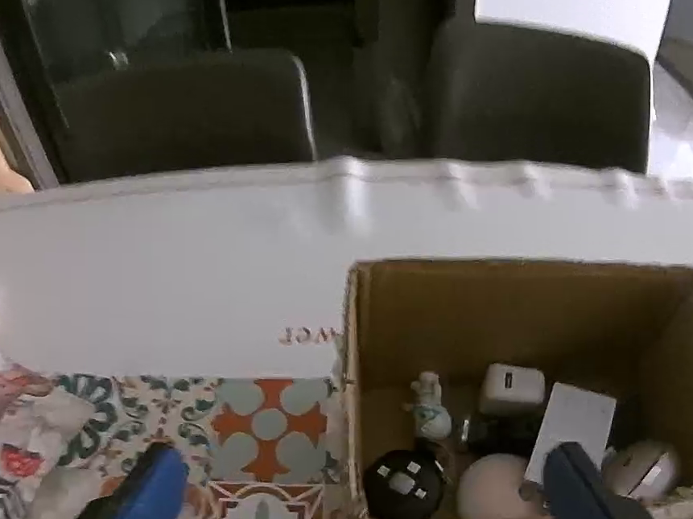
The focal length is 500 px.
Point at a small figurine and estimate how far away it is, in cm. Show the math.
Position in the image: (430, 412)
Edges: (423, 371), (435, 440)
Size in pixels = sqrt((435 - 423)^2 + (440 - 371)^2) = 70 px
True size ≈ 5.3 cm
Distance from the camera = focal length * true size / size in pixels = 500 * 5.3 / 70 = 37.9 cm
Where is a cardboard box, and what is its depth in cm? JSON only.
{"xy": [644, 331], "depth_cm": 33.0}
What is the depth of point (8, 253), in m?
0.520
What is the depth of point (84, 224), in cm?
54.4
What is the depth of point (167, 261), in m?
0.500
